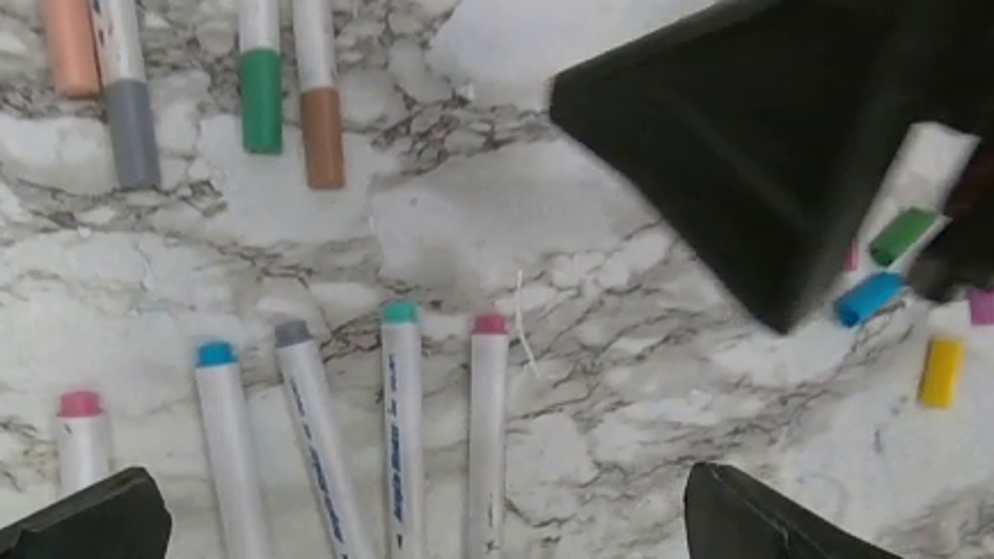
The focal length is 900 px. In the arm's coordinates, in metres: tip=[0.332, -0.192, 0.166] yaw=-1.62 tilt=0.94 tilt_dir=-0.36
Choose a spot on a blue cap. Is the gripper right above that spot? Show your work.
Blue cap: at (216, 351)
Spot straight below the gripper: (256, 434)
Gap right in the image ~ -0.013 m
Gap up in the image ~ 0.026 m
Image right, in the arm's axes = (cos(yaw), sin(yaw)) = (cos(-1.62), sin(-1.62)) = (-0.049, -0.999)
Image up, in the arm's axes = (-sin(yaw), cos(yaw)) = (0.999, -0.049)
Move = gap right * image right + gap up * image up = -0.013 * (-0.049, -0.999) + 0.026 * (0.999, -0.049) = (0.027, 0.012) m
Target = tip + move = (0.332, -0.192) + (0.027, 0.012) = (0.359, -0.180) m
Length of the move = sqrt(0.027**2 + 0.012**2) = 0.030 m
Lined up (within 0.02 m)? 0.030 >= 0.02, so no
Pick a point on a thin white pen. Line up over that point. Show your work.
Thin white pen: at (399, 315)
Spot straight below the gripper: (256, 434)
Gap right in the image ~ 0.045 m
Gap up in the image ~ 0.038 m
Image right, in the arm's axes = (cos(yaw), sin(yaw)) = (cos(-1.62), sin(-1.62)) = (-0.049, -0.999)
Image up, in the arm's axes = (-sin(yaw), cos(yaw)) = (0.999, -0.049)
Move = gap right * image right + gap up * image up = 0.045 * (-0.049, -0.999) + 0.038 * (0.999, -0.049) = (0.036, -0.047) m
Target = tip + move = (0.332, -0.192) + (0.036, -0.047) = (0.368, -0.239) m
Length of the move = sqrt(0.036**2 + (-0.047)**2) = 0.059 m
Lined up before the move (within 0.02 m)? 0.059 >= 0.02, so no
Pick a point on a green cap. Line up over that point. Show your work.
Green cap: at (262, 97)
Spot straight below the gripper: (256, 434)
Gap right in the image ~ 0.000 m
Gap up in the image ~ 0.105 m
Image right, in the arm's axes = (cos(yaw), sin(yaw)) = (cos(-1.62), sin(-1.62)) = (-0.049, -0.999)
Image up, in the arm's axes = (-sin(yaw), cos(yaw)) = (0.999, -0.049)
Move = gap right * image right + gap up * image up = 0.000 * (-0.049, -0.999) + 0.105 * (0.999, -0.049) = (0.105, -0.005) m
Target = tip + move = (0.332, -0.192) + (0.105, -0.005) = (0.437, -0.197) m
Length of the move = sqrt(0.105**2 + (-0.005)**2) = 0.105 m
Lined up before the move (within 0.02 m)? 0.105 >= 0.02, so no
